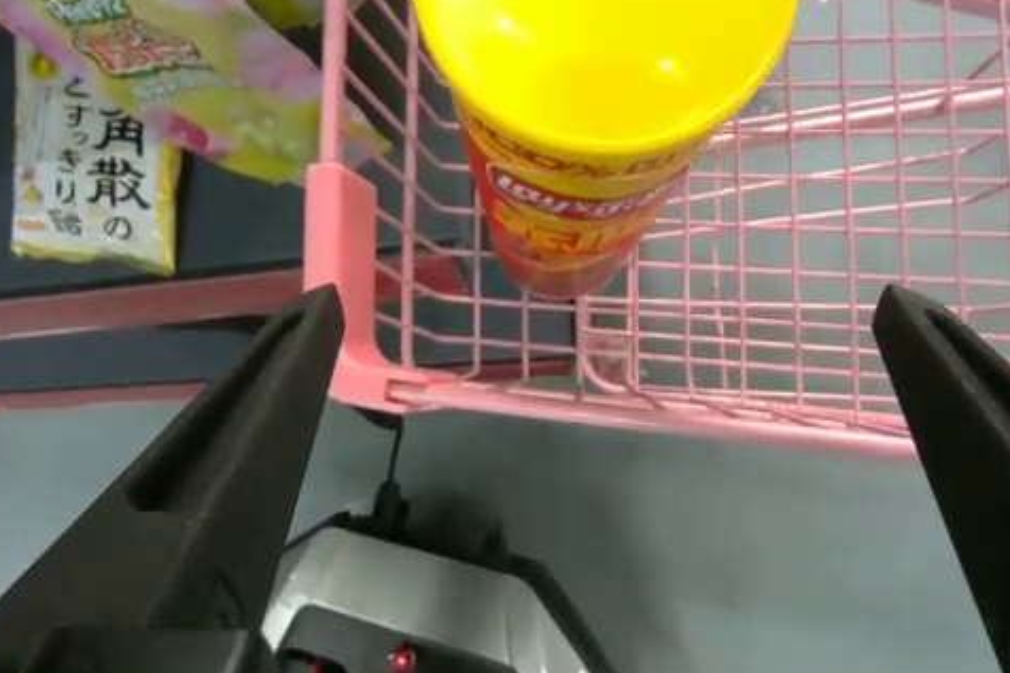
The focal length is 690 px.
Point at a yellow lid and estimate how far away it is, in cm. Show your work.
Location: (607, 47)
Opposite edges: (433, 53), (779, 53)
Apparent size = 779 - 433 = 346 px
Actual size: about 5.7 cm
Depth = focal length * actual size / apparent size = 690 * 5.7 / 346 = 11.4 cm
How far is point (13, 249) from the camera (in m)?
0.500
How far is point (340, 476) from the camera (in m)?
0.975
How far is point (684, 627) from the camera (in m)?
0.925
